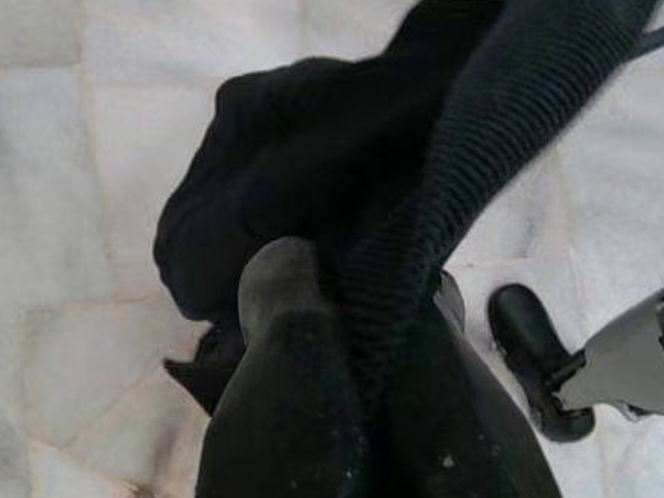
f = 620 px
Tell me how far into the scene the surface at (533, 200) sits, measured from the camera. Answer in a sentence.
The surface at (533, 200) appears at a camera distance of 75.7 centimetres.
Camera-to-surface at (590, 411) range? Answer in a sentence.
From the viewpoint of this photo, the surface at (590, 411) is 68.3 centimetres away.
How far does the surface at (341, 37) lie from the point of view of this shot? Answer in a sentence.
From the look of it, the surface at (341, 37) is 76.6 centimetres from the camera.
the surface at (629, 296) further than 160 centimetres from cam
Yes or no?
No
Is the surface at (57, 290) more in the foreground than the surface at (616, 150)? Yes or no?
Yes
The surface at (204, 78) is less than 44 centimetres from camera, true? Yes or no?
No
